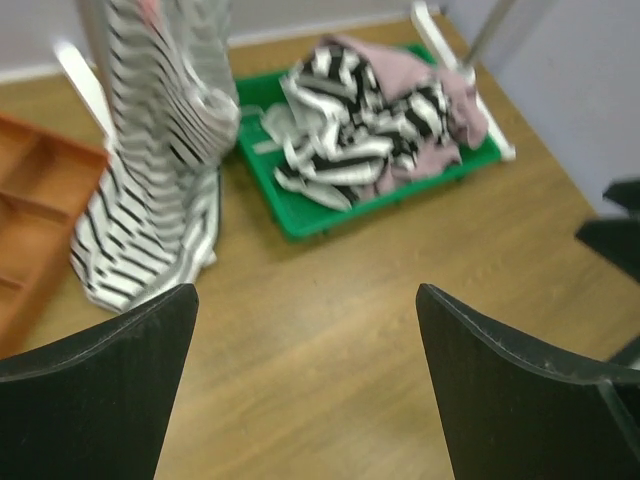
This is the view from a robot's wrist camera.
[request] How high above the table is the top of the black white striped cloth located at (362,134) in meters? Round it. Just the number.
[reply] 0.13
